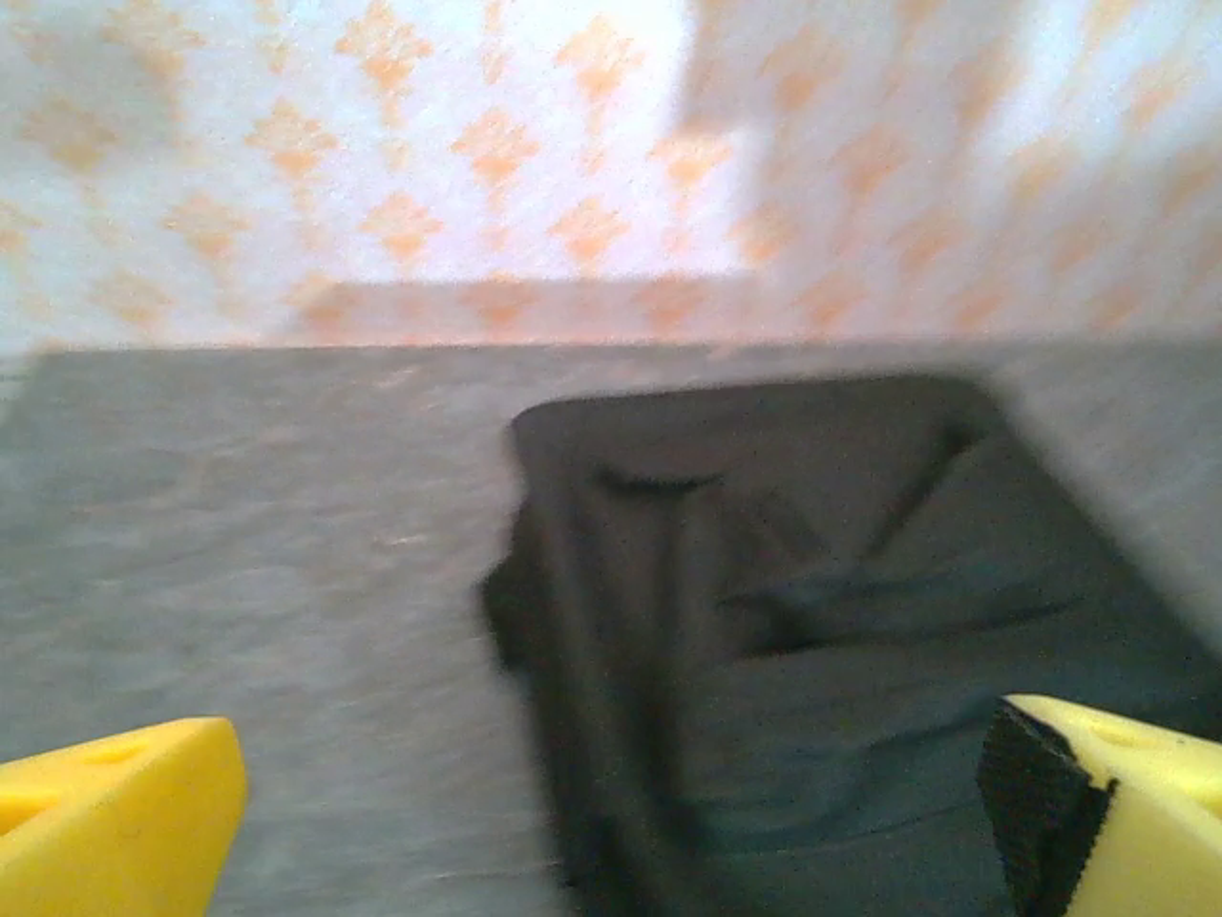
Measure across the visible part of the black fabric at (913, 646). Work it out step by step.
True size ≈ 33.2 cm
Edges: (499, 646), (1200, 646)
Apparent size = 1200 − 499 = 701 px
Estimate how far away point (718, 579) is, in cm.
29.9
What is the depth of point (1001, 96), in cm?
55.7
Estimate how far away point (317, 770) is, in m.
0.36
